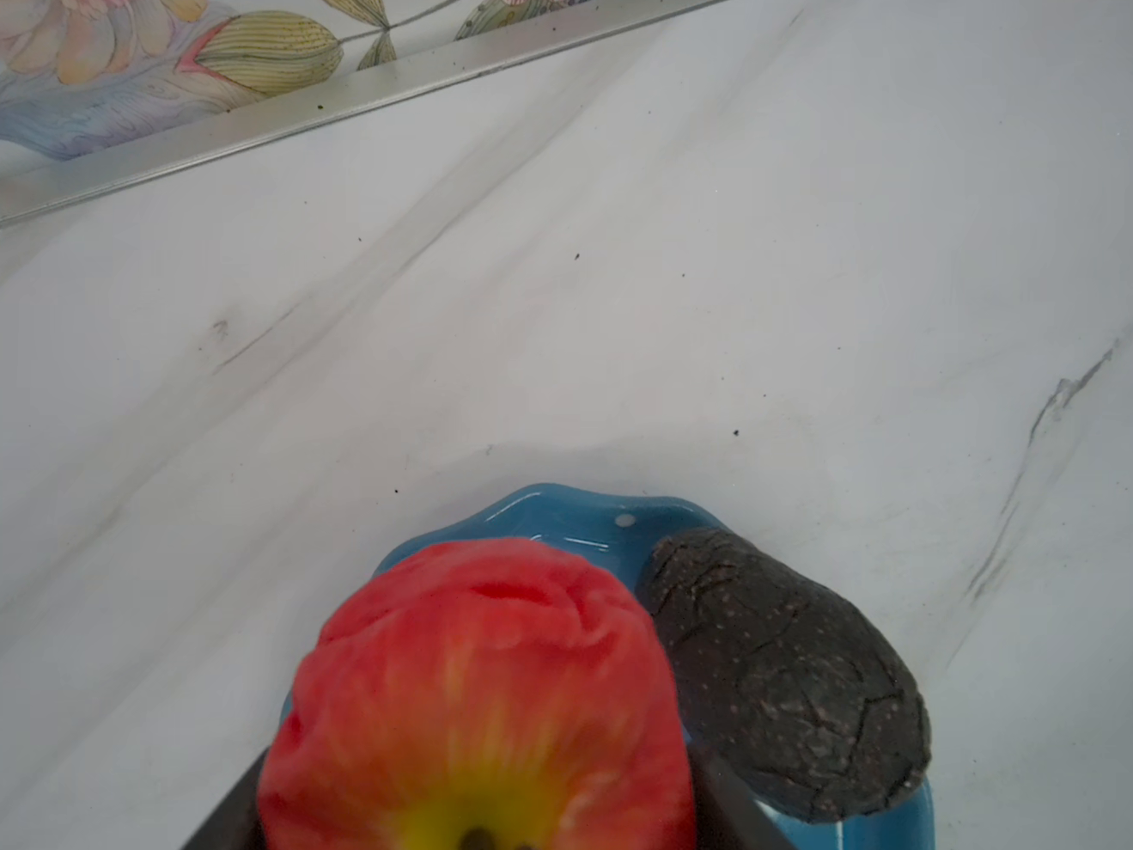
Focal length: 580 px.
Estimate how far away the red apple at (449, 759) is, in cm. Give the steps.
Physical span ≈ 5.4 cm
Endpoints: (266, 759), (686, 759)
Span in the image = 686 - 266 = 420 px
Distance from the camera = focal length * physical span / span in the image = 580 * 5.4 / 420 = 7.5 cm
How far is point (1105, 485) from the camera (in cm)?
21.3
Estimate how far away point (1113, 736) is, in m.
0.19
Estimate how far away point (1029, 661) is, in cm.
19.9
